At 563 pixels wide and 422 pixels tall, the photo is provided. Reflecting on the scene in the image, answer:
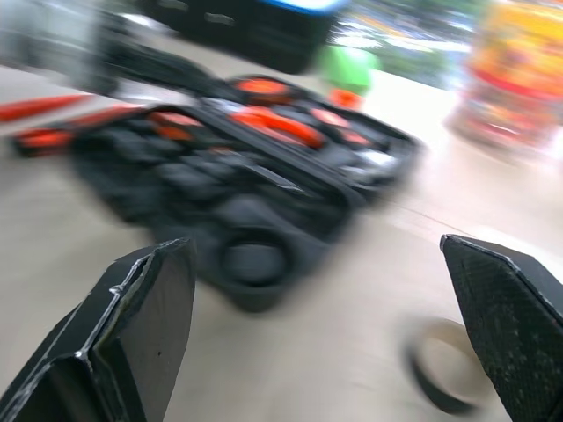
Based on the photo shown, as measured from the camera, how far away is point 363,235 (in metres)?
0.272

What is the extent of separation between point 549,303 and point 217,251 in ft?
0.626

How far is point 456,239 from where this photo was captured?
3.58 inches

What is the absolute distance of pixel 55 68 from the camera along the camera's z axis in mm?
231

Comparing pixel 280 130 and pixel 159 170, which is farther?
pixel 280 130

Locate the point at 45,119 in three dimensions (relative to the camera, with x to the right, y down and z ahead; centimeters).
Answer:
(-23.5, -9.5, 34.4)

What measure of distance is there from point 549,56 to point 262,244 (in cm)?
35.9

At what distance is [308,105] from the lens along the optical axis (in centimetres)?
38.7

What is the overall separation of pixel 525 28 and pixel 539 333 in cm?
40.6

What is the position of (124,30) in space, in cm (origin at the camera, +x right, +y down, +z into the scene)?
(-10.7, -12.7, 23.7)

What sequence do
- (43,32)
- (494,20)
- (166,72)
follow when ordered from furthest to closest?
(494,20) → (166,72) → (43,32)

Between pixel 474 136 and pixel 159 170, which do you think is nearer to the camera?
pixel 159 170

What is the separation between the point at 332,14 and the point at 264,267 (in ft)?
1.533

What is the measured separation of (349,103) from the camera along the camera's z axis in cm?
44.3

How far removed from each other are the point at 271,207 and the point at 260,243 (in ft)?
0.128

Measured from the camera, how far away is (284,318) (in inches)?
8.38

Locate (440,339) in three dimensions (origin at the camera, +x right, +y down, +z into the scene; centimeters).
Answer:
(9.8, 7.7, 20.9)

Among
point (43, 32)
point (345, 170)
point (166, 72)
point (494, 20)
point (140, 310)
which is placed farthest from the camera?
point (494, 20)

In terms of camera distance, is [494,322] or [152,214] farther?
[152,214]

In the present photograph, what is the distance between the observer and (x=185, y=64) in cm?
27.6

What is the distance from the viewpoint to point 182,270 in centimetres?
8.8

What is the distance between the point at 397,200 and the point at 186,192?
18.4 centimetres

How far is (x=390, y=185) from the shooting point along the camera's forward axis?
0.324m
